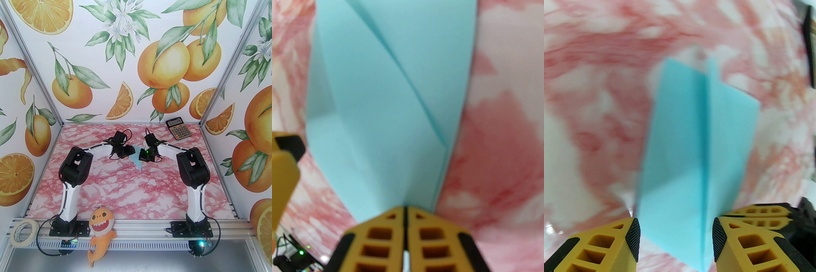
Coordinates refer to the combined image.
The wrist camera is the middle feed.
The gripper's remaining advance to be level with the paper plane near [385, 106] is 17mm.
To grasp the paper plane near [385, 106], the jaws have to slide left.
